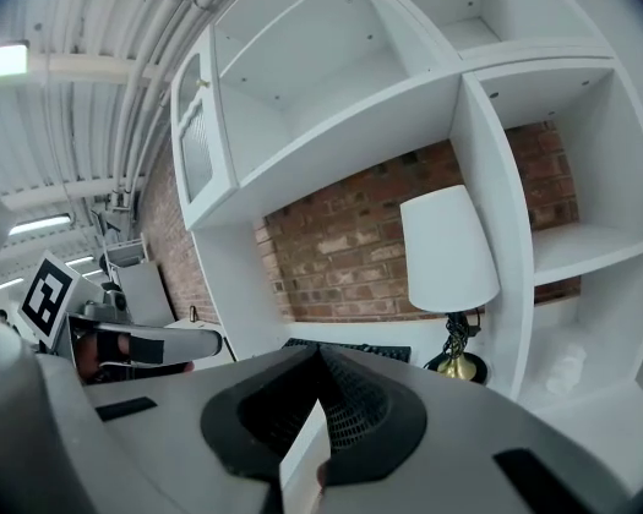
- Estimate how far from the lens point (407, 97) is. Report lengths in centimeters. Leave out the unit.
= 18.0
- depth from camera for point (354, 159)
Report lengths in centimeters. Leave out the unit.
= 36.5
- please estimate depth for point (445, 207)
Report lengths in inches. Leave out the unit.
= 8.9
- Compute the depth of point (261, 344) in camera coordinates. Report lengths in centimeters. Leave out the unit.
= 62.4
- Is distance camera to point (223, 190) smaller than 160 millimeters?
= No.
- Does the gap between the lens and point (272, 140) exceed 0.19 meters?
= Yes.
